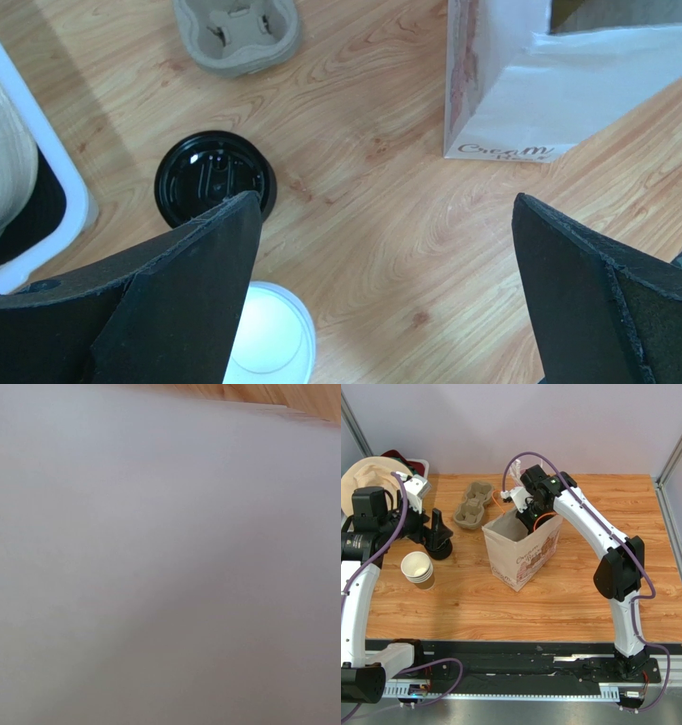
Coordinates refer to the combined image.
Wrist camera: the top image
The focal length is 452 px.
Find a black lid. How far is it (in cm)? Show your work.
Position in the image: (214, 178)
Edge pixels: (154, 181), (273, 172)
Size in pixels = sqrt((273 - 154)^2 + (181 - 172)^2) = 119 px
True size ≈ 9.1 cm
Depth = focal length * true size / size in pixels = 452 * 9.1 / 119 = 34.6 cm
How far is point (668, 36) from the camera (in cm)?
22.0
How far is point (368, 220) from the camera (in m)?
0.443
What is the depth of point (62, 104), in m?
0.437
